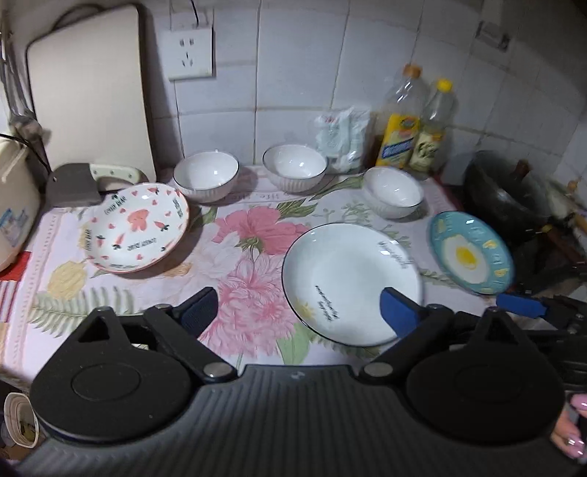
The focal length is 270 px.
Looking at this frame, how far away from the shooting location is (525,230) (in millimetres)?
437

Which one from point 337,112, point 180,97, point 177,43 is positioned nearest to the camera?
point 177,43

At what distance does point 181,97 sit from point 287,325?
42.5 cm

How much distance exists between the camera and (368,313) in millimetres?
360

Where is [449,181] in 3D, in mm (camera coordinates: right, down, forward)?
(446, -131, 701)

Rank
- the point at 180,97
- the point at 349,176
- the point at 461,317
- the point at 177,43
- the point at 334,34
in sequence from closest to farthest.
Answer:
1. the point at 461,317
2. the point at 177,43
3. the point at 334,34
4. the point at 180,97
5. the point at 349,176

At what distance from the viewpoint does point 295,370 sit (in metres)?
0.06

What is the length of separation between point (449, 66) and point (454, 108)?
0.11 meters

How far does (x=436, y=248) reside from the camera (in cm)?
44.2

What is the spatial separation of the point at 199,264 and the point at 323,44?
0.42 meters

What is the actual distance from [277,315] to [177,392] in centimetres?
31.1

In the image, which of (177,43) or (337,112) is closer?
(177,43)

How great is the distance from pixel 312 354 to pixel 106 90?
0.53m

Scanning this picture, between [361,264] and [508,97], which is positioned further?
[508,97]

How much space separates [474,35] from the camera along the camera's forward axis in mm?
388

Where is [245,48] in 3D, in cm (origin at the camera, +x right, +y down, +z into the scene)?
(-8.5, -30.2, 39.0)

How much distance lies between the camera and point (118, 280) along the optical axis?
0.35 m

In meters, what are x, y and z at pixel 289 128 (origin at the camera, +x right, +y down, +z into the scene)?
(-0.014, -0.196, 0.527)

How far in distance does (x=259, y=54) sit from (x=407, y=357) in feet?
1.59

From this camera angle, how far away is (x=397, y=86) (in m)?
0.46

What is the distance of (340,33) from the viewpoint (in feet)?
1.28

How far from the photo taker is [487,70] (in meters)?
0.45

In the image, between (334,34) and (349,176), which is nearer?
(334,34)
